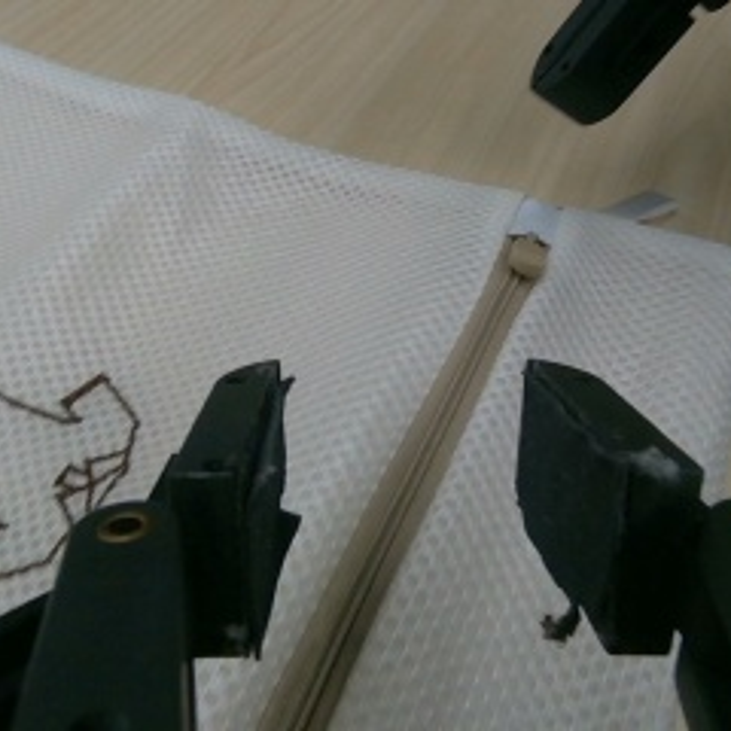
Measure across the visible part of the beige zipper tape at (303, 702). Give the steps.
Actual size ≈ 1.3 cm
Opposite edges: (385, 474), (431, 497)
Apparent size = √((431 − 385)² + (497 − 474)²) = 51 px
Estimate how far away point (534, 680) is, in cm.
14.8
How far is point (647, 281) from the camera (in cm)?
21.2
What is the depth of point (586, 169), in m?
0.258
